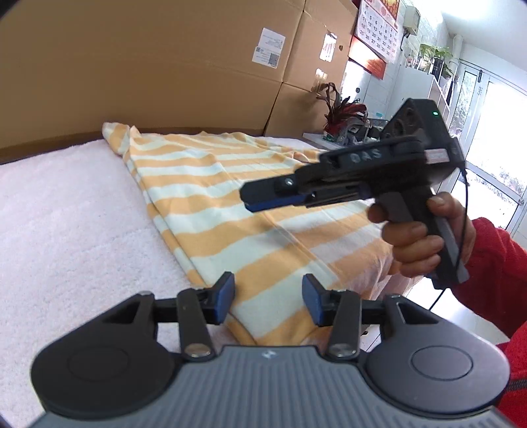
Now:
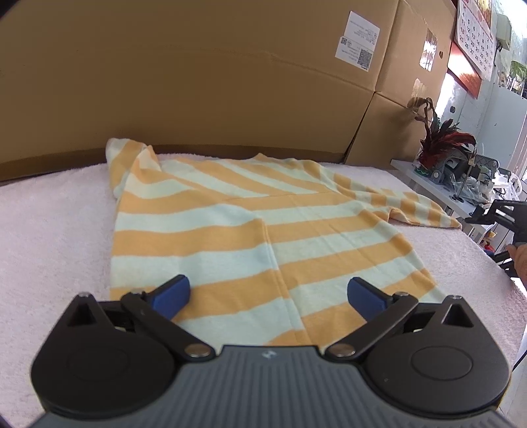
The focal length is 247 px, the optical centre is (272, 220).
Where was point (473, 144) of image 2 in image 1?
[365, 110]
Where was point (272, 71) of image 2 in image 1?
[210, 74]
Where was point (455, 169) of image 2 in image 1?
[356, 133]
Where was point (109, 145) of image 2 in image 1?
[105, 126]
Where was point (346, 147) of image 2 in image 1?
[264, 124]
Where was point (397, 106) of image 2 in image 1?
[301, 91]
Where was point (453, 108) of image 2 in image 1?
[358, 89]
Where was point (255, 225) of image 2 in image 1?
[209, 156]
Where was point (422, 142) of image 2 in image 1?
[326, 116]
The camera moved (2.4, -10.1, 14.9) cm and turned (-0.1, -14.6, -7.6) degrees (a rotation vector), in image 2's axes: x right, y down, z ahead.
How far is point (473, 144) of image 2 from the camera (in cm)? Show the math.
Same point in image 1: (365, 110)
Lens distortion: too large to triangulate
Estimated depth ≈ 35.7 cm
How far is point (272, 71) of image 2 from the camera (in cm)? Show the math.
Same point in image 1: (210, 74)
Lens distortion: too large to triangulate
Estimated depth ≈ 28.9 cm
